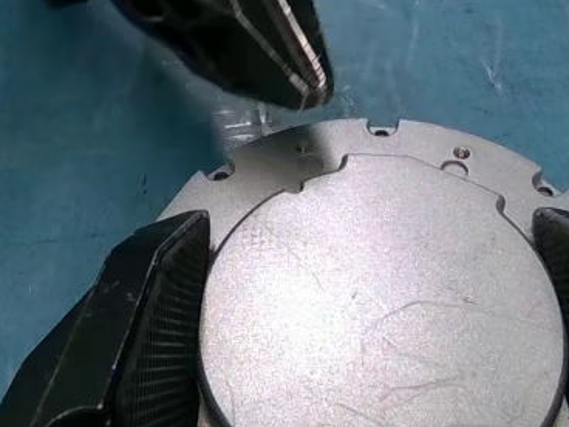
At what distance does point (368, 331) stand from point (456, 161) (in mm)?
43

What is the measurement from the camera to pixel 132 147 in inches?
6.74

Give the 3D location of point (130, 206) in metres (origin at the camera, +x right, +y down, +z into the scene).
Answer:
(-0.040, -0.002, 0.160)

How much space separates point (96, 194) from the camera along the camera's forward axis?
0.16 m

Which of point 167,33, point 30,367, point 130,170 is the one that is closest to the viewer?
point 30,367

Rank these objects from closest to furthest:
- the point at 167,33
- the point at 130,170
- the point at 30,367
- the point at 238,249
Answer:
the point at 30,367, the point at 238,249, the point at 167,33, the point at 130,170

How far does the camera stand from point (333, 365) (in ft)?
0.27

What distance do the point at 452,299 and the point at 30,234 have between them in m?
0.11

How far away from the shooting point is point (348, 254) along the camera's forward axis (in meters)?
0.09

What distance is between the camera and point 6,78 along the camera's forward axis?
18.9 centimetres

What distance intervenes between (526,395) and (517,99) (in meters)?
0.12

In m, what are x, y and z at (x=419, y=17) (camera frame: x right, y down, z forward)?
(0.046, -0.066, 0.203)

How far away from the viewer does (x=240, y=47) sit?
10.4cm

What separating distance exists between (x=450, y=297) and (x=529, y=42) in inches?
5.43

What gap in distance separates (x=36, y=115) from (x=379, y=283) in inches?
5.14

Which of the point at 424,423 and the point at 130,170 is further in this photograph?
the point at 130,170

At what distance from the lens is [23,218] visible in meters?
0.16

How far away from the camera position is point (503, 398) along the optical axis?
78 mm

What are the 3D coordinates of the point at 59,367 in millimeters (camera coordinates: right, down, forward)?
(-24, 16, 67)

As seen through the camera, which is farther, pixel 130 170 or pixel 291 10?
pixel 130 170

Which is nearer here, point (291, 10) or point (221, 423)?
point (221, 423)

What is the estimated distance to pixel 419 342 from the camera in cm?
8.4
